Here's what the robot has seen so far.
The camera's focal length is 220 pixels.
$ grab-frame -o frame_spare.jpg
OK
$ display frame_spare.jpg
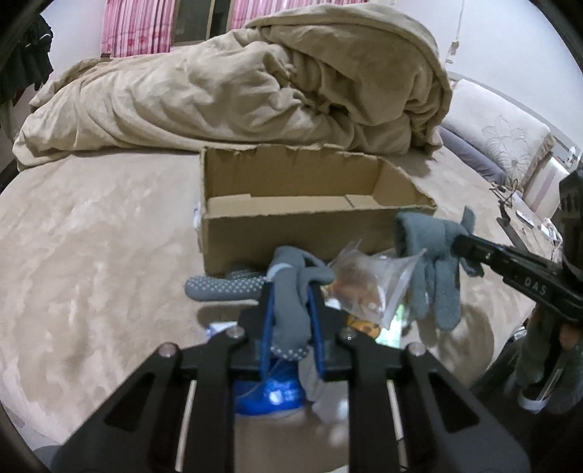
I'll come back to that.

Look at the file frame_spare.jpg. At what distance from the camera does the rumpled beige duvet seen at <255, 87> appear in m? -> 0.313m
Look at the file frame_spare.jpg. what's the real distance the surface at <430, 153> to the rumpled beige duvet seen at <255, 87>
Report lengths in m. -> 0.671m
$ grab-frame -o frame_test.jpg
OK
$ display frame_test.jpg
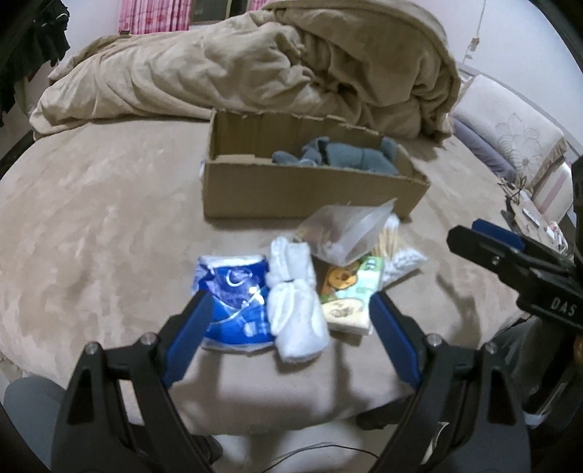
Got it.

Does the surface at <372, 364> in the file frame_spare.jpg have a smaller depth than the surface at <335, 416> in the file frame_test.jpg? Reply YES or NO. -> YES
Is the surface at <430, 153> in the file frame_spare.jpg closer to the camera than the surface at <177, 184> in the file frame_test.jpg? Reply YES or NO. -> NO
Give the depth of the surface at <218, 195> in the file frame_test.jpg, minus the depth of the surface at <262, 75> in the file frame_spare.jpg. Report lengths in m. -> -0.126m
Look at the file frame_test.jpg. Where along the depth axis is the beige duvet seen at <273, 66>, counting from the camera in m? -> 0.317m
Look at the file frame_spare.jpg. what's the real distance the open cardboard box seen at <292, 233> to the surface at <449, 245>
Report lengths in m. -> 0.138m
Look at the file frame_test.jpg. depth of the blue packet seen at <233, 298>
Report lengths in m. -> 0.153m
